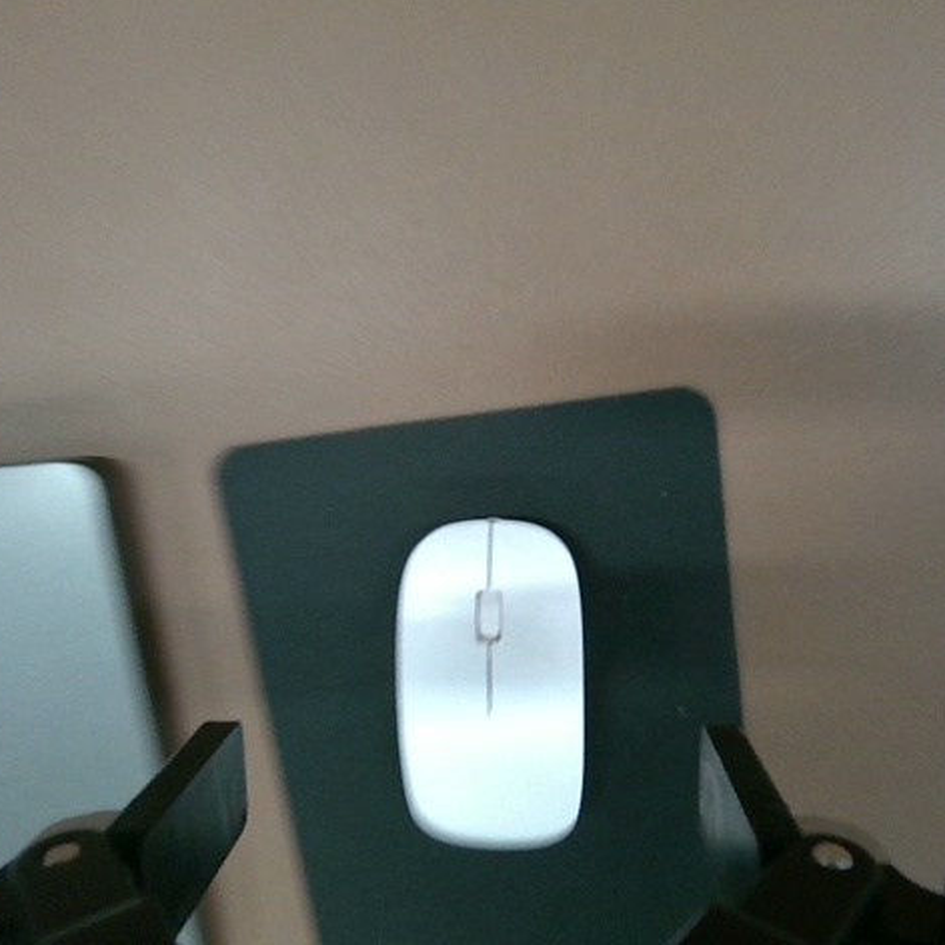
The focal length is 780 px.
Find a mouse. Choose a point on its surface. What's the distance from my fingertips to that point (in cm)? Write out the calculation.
Where the fingertips would meet: at (472, 766), depth ~ 16.4 cm
Mouse: at (489, 663), depth ~ 23.9 cm
Forward = object depth - fingertip depth = 23.9 - 16.4 = 7.5 cm
Right of the fingertips ~ 0.1 cm
Down from the fingertips ~ -0.4 cm
Straight-line distance = sqrt(forward**2 + right**2 + down**2) = sqrt(7.5**2 + 0.1**2 + (-0.4)**2) = 7.5 cm
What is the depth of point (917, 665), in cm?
24.9
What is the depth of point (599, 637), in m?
0.25
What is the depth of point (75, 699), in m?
0.26
